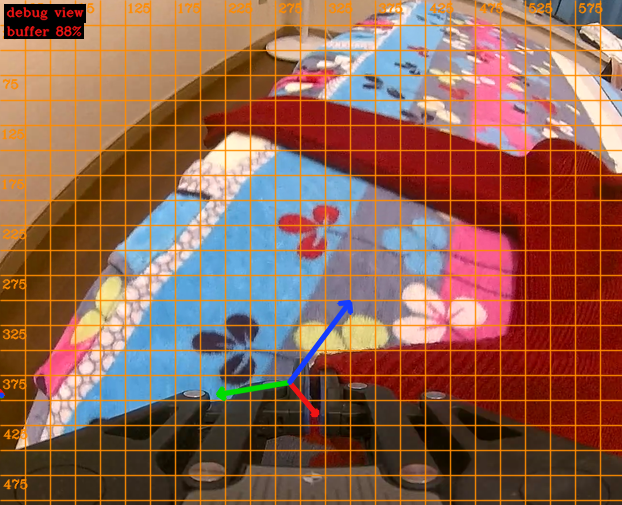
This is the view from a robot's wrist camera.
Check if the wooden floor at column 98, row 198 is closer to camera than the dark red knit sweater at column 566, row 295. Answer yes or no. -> no
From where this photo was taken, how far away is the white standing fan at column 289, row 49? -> 170.8 centimetres
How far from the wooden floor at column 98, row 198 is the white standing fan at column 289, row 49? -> 126.8 centimetres
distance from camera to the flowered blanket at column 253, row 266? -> 29.6 centimetres
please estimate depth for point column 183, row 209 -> 33.0 centimetres
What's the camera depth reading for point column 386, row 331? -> 26.7 centimetres
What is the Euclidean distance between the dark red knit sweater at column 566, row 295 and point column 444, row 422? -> 29.6 centimetres
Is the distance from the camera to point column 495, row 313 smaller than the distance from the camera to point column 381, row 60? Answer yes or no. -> yes
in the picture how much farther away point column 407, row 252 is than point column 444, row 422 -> 24.5 centimetres
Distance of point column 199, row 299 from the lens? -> 27.2 centimetres
